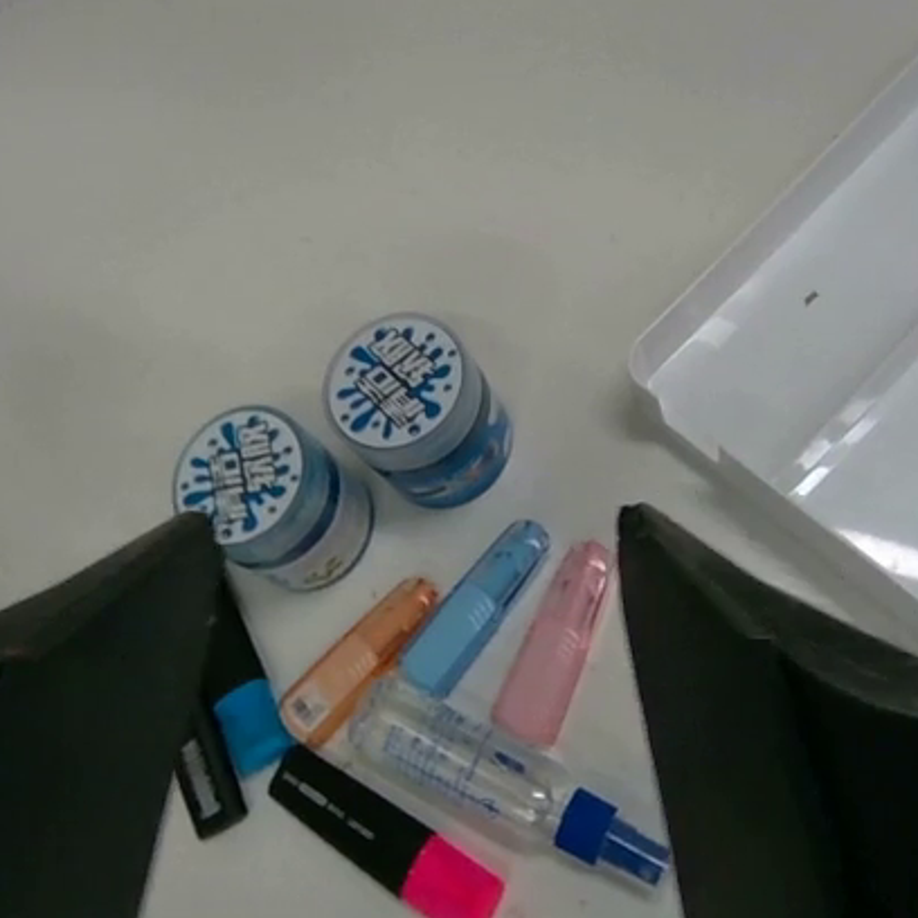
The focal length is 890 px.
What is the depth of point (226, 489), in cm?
36.3
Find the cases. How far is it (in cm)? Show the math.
Pixel: (466, 619)
Edge pixels: (418, 686), (537, 523)
Size in pixels = √((537 - 418)² + (686 - 523)²) = 202 px
Actual size ≈ 8.3 cm
Distance = focal length × actual size / size in pixels = 890 × 8.3 / 202 = 36.6 cm
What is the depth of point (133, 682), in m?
0.105
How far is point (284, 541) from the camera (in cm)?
35.8
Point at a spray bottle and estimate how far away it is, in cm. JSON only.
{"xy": [489, 777], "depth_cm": 34.2}
